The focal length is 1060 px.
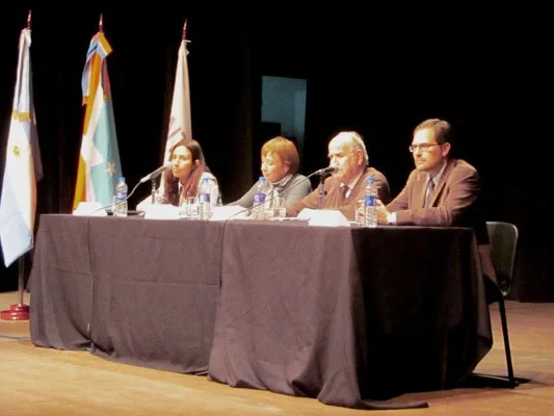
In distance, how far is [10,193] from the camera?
21.0 ft

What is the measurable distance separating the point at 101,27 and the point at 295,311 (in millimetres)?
3309

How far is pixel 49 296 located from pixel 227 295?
140 cm

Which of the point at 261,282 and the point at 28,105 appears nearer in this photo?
the point at 261,282

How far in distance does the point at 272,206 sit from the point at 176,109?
7.03 ft

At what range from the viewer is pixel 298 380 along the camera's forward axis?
3690 millimetres

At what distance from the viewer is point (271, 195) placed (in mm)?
4805

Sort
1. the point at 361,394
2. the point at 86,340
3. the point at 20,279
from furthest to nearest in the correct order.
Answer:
1. the point at 20,279
2. the point at 86,340
3. the point at 361,394

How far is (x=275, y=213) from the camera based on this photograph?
470 centimetres

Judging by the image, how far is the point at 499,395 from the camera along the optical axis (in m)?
3.89

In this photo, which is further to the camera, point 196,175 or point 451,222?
point 196,175

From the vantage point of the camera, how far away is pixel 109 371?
432 centimetres

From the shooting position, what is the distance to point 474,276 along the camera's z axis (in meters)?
3.94

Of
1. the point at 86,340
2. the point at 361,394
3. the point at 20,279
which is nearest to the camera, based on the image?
the point at 361,394

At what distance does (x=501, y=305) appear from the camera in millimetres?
4218

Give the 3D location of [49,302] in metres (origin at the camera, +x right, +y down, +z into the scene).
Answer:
(-1.09, 0.45, 5.07)

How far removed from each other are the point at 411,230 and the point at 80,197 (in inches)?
127

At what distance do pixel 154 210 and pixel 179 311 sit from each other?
51 cm

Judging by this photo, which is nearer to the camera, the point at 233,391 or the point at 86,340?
the point at 233,391

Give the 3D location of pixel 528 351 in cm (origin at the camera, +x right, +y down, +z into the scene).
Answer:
(123, 70, 520)

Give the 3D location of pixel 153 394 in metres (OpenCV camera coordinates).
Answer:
(-0.44, 0.66, 3.78)

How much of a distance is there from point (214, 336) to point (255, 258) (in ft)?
1.24

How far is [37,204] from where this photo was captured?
798cm
